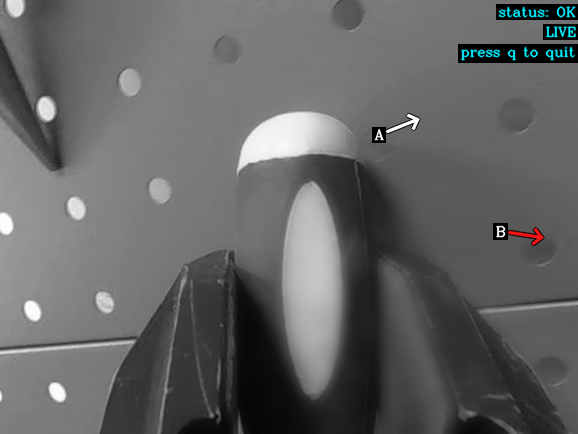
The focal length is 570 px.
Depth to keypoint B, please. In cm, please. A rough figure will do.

About 11 centimeters

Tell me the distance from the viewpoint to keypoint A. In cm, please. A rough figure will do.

About 11 centimeters

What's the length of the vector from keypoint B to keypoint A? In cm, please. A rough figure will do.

About 3 centimeters

